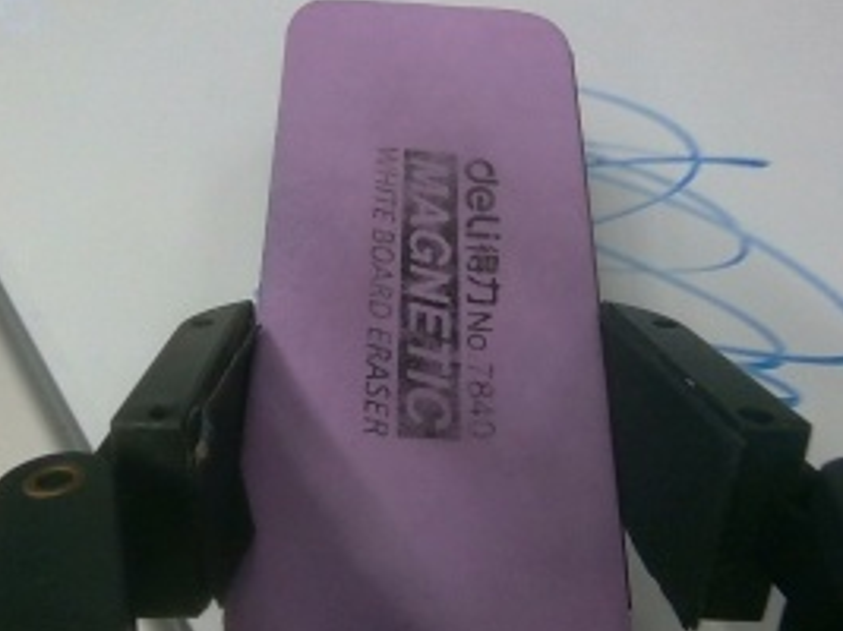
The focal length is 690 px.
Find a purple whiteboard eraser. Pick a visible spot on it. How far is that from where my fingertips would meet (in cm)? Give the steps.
Where the fingertips would meet: pixel (410, 361), depth: about 11.2 cm
Purple whiteboard eraser: pixel (427, 585), depth: about 7.9 cm
Ahead = object depth - fingertip depth = 7.9 - 11.2 = -3.3 cm
Right of the fingertips: about 0.0 cm
Down from the fingertips: about 2.4 cm
Total distance = sqrt(ahead^2 + right^2 + down^2) = sqrt((-3.3)^2 + 0.0^2 + 2.4^2) = 4.1 cm
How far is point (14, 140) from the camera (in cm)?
18.6
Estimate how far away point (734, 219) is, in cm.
14.6
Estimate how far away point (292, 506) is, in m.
0.083
